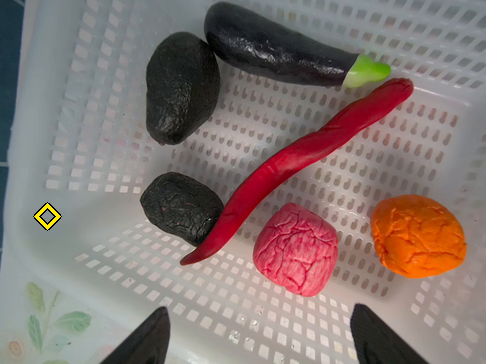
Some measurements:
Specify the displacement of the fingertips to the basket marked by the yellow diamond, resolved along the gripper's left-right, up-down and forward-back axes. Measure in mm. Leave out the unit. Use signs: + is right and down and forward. -157, -3, +75
